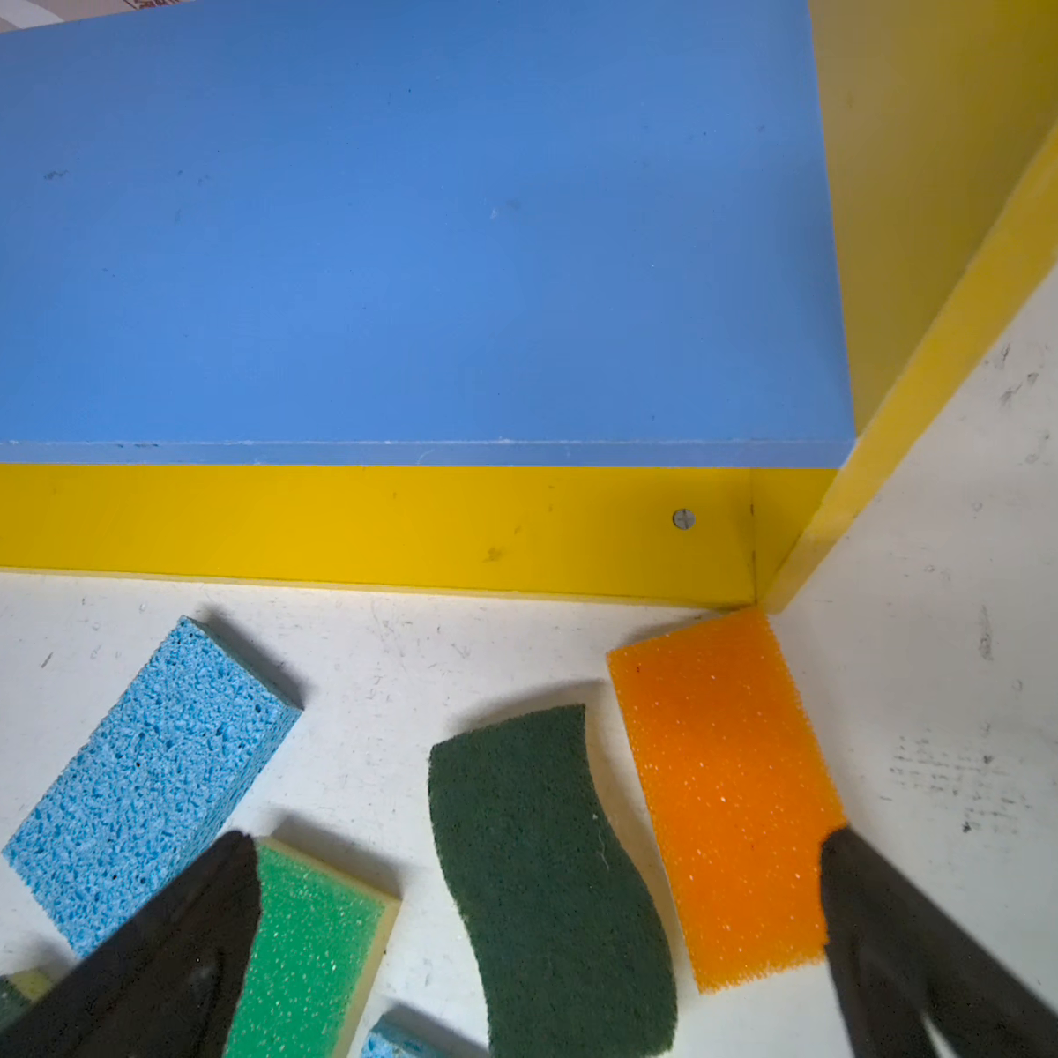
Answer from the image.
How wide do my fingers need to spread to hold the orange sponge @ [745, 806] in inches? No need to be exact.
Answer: 3 inches
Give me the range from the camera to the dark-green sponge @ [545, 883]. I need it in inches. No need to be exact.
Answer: 9 inches
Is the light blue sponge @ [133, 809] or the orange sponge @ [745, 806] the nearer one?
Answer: The orange sponge
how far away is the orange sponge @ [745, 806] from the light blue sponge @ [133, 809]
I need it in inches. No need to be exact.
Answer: 10 inches
